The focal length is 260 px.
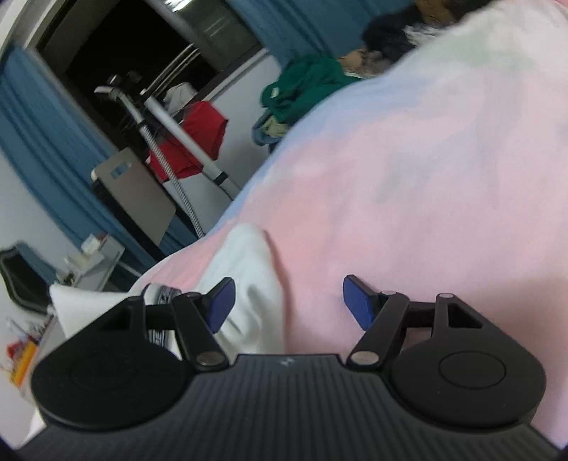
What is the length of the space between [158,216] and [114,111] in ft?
3.965

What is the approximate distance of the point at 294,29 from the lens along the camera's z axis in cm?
113.7

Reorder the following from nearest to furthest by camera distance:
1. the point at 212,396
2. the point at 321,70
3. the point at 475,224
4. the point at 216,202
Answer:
the point at 212,396 < the point at 475,224 < the point at 321,70 < the point at 216,202

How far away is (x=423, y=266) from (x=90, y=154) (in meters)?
1.902

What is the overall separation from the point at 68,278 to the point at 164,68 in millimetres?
1535

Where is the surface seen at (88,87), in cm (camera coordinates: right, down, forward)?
(-146.6, -98.4, 130.6)

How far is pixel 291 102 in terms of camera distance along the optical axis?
1008 millimetres

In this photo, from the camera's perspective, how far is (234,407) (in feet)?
0.143

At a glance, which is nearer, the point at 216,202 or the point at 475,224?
the point at 475,224

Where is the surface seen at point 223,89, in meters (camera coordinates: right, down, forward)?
(-0.386, -0.766, 1.350)

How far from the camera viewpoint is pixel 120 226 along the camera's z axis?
1583mm

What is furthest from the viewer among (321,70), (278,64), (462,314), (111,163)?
(278,64)

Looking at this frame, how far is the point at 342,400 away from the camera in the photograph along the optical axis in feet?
0.150

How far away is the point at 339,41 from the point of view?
1195 mm

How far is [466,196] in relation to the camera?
12.4cm

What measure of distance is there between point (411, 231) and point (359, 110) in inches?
6.86

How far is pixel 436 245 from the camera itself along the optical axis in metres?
0.122

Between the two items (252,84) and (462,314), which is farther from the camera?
(252,84)

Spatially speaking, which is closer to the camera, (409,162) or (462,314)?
(462,314)

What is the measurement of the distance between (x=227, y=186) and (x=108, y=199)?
0.469 m

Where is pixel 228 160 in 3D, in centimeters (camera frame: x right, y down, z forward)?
(-37.1, -36.8, 153.0)

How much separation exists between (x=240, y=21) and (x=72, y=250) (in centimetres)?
199.0

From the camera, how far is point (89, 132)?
127.9 centimetres
